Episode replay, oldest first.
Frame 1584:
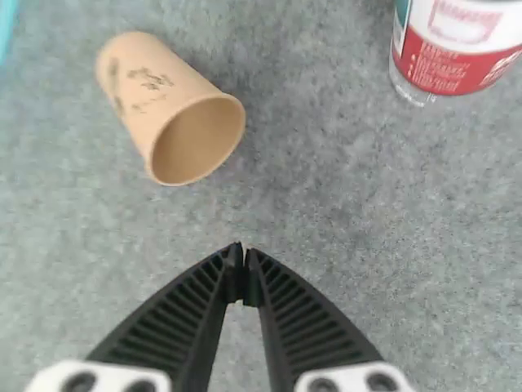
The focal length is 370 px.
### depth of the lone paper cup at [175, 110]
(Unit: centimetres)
Approximately 20.4 cm

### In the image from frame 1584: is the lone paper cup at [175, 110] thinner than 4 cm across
No

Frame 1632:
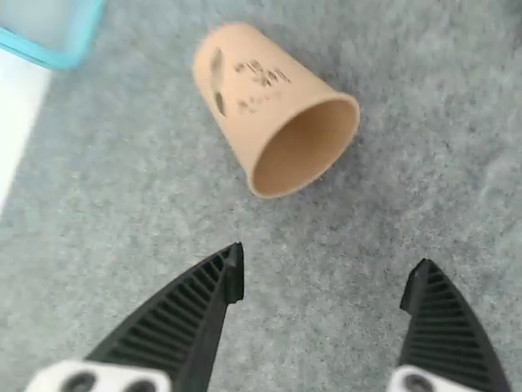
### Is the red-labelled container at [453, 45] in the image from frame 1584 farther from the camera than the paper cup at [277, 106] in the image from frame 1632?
No

